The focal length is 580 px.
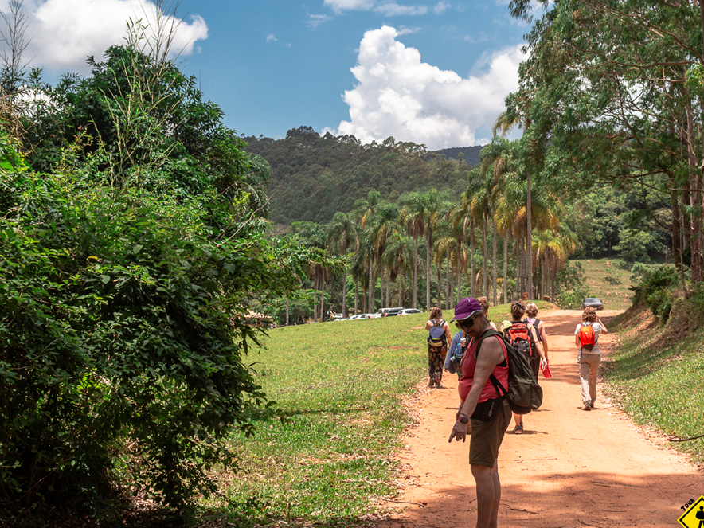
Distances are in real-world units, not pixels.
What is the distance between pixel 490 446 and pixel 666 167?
65.0ft

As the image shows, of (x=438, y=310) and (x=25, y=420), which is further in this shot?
(x=438, y=310)

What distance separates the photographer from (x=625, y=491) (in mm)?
6342

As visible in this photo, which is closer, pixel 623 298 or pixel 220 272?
pixel 220 272

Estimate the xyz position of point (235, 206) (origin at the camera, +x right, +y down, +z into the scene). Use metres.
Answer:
(-1.22, -0.60, 6.13)

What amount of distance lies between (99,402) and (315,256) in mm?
2343

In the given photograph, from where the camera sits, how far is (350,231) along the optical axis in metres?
67.1

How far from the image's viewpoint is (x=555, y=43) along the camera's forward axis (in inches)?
754

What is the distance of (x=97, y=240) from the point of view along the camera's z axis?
473 cm

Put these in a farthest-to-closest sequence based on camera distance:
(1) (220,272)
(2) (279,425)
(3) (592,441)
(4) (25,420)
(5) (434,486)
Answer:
(2) (279,425) → (3) (592,441) → (5) (434,486) → (1) (220,272) → (4) (25,420)

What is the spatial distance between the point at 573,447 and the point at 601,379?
7.01 metres

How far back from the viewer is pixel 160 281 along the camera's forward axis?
4.67m

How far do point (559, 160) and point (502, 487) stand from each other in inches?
636

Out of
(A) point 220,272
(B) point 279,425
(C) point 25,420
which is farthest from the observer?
(B) point 279,425

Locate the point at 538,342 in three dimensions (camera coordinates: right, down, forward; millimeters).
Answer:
(2983, 1260, 9294)

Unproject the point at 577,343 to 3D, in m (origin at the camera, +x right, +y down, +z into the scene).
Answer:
(4.17, 1.47, 10.75)

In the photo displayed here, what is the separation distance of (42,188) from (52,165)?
545cm

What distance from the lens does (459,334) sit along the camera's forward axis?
9732mm

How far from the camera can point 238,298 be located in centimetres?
522

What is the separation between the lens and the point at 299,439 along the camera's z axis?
945cm

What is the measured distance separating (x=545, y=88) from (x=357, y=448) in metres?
17.3

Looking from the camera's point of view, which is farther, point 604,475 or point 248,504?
point 604,475

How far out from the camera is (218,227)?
960cm
